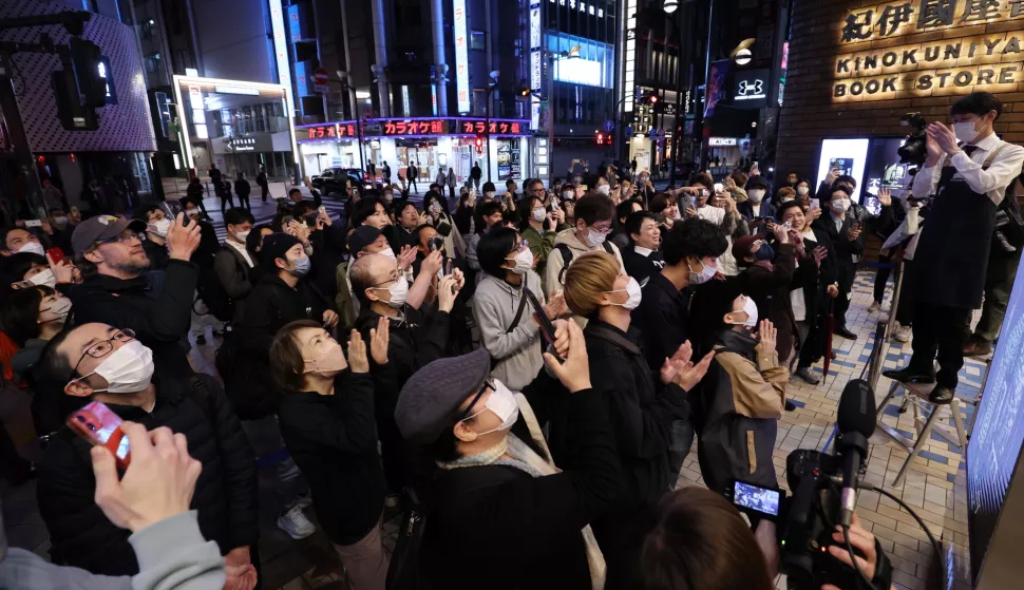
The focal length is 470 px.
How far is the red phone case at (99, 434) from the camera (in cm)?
125.4
